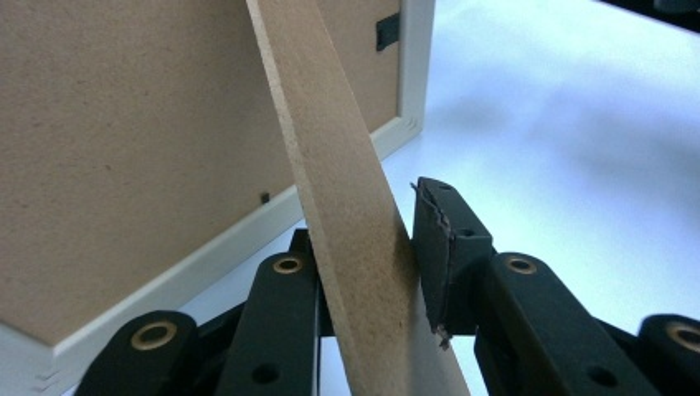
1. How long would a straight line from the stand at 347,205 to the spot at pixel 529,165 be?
approx 0.207 meters
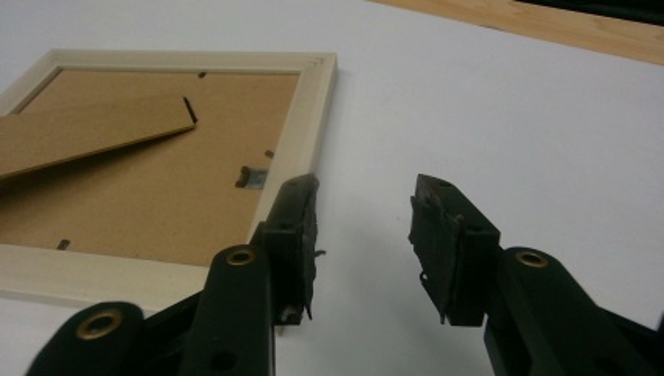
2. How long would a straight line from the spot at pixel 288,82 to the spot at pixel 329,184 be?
approx 0.090 meters
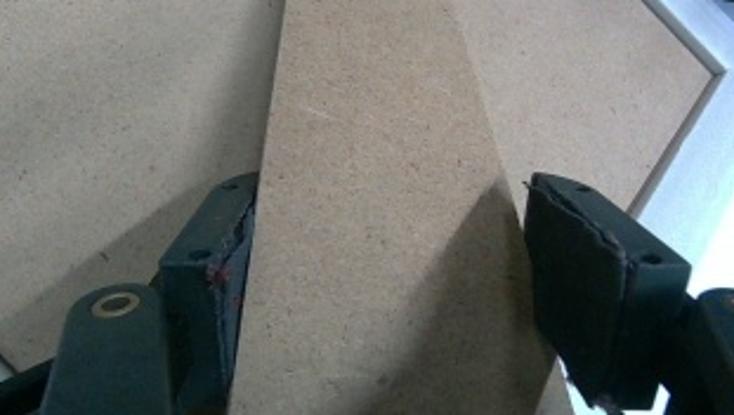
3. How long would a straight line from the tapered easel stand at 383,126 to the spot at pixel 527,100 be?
approx 0.069 meters
